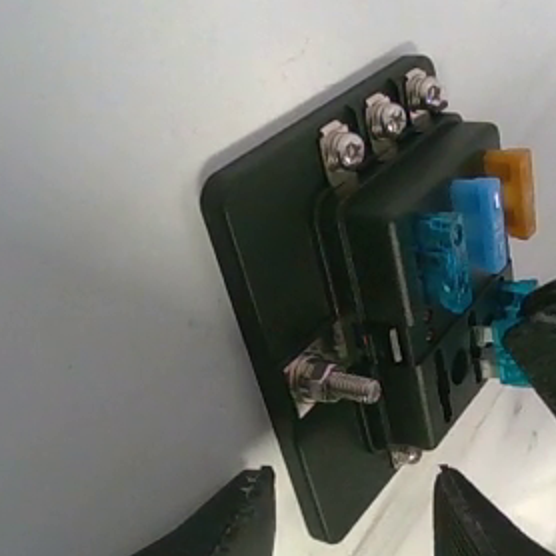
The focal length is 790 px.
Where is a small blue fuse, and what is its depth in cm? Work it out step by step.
Pixel: (479, 199)
Edge pixels: (474, 179), (484, 271)
Size in the image = sqrt((484 - 474)**2 + (271 - 179)**2) = 93 px
True size ~ 1.8 cm
Depth = focal length * true size / size in the image = 790 * 1.8 / 93 = 15.3 cm
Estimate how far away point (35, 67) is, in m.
0.099
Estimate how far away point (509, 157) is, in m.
0.157
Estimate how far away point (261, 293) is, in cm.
13.6
